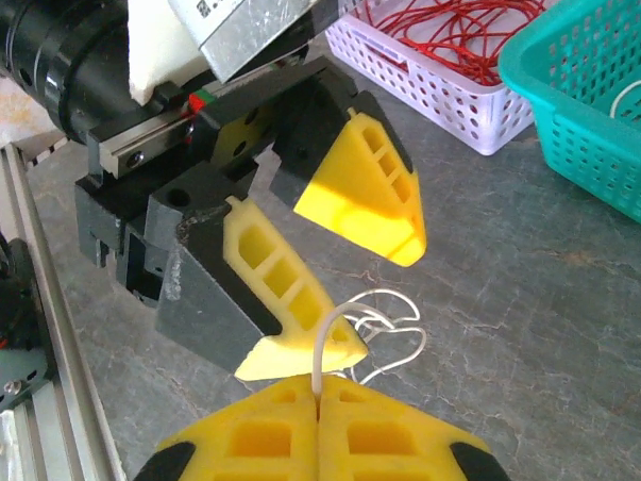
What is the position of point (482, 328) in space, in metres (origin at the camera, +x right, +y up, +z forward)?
(0.112, -0.061, 0.288)

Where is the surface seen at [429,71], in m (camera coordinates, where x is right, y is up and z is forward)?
(0.083, 0.127, 0.312)

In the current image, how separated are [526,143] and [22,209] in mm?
574

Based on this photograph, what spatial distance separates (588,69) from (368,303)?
0.24m

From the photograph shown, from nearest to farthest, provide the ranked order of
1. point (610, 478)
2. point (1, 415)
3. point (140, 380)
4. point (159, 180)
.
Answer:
point (159, 180), point (610, 478), point (140, 380), point (1, 415)

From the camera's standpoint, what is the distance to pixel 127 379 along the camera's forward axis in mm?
353

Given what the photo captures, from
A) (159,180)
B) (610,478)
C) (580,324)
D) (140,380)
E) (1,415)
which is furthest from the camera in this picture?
(1,415)

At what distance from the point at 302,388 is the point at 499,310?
0.803 ft

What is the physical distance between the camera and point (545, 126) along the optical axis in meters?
0.28

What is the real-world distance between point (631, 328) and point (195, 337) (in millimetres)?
272

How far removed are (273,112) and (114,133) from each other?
5.4cm

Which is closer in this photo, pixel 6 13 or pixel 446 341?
pixel 6 13

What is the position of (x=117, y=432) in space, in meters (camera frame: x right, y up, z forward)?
(-0.163, -0.154, 0.331)

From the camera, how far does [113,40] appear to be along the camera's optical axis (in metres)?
0.14

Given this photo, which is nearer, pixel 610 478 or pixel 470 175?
pixel 610 478

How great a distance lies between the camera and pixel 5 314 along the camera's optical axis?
393 millimetres

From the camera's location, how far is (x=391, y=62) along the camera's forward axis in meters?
0.36

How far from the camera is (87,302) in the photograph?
1.342ft

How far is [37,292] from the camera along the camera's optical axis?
1.410 ft

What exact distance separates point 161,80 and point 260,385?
24.6cm

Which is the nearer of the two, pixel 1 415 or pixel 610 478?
pixel 610 478

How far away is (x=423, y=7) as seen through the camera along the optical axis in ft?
1.45

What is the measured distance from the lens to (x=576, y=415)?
247 mm
